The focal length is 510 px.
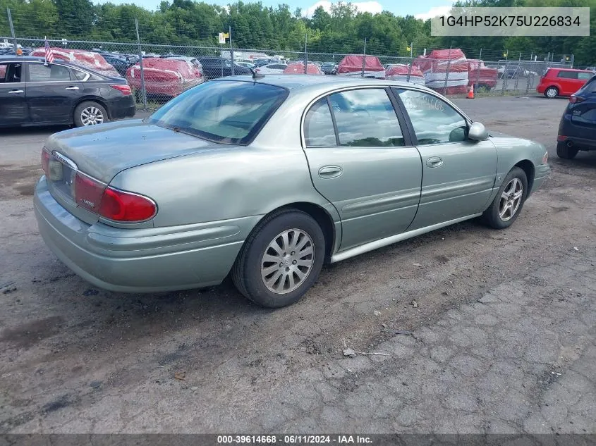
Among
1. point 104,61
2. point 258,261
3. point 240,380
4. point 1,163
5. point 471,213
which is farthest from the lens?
point 104,61

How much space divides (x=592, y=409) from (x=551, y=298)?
130 centimetres

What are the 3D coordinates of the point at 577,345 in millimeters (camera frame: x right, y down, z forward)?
(1774, 779, 3215)

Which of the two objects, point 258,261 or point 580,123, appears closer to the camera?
point 258,261

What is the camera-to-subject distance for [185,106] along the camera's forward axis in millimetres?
4051

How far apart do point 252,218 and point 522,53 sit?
54.9 meters

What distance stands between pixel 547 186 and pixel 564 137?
170cm

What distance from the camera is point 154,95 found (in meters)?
15.3

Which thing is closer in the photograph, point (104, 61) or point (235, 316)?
point (235, 316)

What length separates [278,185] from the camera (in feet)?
10.5

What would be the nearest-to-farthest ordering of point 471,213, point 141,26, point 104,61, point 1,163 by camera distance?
1. point 471,213
2. point 1,163
3. point 104,61
4. point 141,26

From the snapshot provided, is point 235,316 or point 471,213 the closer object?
point 235,316

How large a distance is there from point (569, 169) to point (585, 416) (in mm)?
6921

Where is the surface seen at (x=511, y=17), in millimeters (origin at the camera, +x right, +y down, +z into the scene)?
(22132, -21326, 52594)

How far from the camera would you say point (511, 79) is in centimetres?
3044

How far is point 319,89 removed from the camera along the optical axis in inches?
145

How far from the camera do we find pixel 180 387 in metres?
2.68

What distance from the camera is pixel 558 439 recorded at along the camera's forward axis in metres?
2.44

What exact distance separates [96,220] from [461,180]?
3054 millimetres

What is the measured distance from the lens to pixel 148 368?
283cm

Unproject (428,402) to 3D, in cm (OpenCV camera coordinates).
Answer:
(68, 94, 265)

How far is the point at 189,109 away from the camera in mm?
3975

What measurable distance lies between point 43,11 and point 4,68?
74.0 ft
